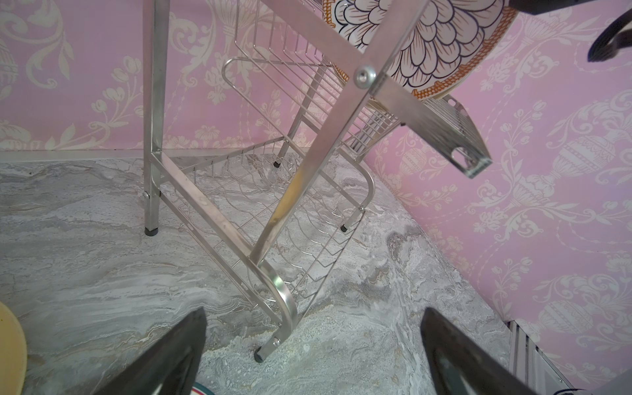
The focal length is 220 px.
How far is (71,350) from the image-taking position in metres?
0.223

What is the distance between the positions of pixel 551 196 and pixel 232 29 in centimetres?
82.4

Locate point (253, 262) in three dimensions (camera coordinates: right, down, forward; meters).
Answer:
(-0.057, 0.061, 0.209)

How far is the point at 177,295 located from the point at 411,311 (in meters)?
0.453

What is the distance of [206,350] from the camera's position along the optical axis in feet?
0.896

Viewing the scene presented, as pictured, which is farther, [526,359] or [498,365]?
[526,359]

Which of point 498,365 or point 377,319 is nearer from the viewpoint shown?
point 498,365

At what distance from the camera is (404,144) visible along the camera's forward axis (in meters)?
0.811

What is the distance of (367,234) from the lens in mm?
580

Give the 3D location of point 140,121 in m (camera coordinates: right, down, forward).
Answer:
(-0.308, -0.119, 0.393)

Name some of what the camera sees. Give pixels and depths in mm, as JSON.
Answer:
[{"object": "flower plate", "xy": [430, 44], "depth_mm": 254}]

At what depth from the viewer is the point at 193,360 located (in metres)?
0.084

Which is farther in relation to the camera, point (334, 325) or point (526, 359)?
point (526, 359)

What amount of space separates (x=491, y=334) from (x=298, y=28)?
0.769 m

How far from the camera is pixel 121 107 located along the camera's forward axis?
1.187 feet

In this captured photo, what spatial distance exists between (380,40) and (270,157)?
0.509 meters

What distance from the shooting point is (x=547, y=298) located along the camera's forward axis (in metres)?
0.604

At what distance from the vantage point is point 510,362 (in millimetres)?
533
